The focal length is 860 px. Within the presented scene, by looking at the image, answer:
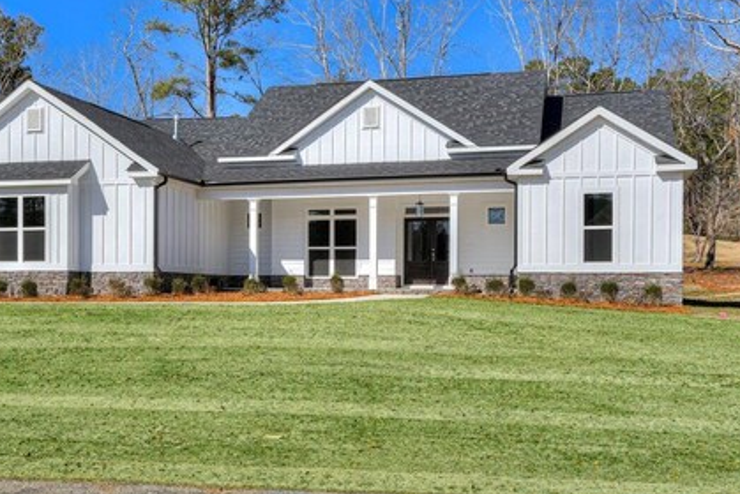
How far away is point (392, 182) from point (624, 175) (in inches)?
213

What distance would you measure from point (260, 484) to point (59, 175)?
16.7 meters

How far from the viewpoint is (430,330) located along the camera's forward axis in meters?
13.6

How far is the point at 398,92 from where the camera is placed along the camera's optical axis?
25781 millimetres

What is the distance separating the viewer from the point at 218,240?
24.2m

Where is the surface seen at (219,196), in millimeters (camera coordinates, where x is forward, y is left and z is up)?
(23092, 4055, 1359)

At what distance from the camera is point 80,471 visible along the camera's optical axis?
21.2 feet

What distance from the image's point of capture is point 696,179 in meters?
46.0

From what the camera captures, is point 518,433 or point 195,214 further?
point 195,214

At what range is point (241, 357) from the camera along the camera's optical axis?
1128 cm

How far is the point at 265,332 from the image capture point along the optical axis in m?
13.1

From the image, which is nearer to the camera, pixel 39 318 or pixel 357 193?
pixel 39 318

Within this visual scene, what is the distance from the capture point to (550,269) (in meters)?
20.4

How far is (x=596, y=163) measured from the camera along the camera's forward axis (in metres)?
20.2

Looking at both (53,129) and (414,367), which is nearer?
(414,367)

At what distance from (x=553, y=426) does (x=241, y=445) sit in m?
2.93

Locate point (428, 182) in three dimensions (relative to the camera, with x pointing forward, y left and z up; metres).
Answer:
(21.47, -1.42, 1.59)

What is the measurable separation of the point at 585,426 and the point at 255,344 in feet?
17.6

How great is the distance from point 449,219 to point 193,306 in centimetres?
863

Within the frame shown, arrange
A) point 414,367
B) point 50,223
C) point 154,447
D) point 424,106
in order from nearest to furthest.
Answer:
point 154,447
point 414,367
point 50,223
point 424,106

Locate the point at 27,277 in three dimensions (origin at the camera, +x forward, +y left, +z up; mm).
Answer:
(21085, 8592, -770)

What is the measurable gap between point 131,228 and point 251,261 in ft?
12.4

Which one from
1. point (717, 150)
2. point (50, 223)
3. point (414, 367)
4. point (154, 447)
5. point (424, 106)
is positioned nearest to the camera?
point (154, 447)
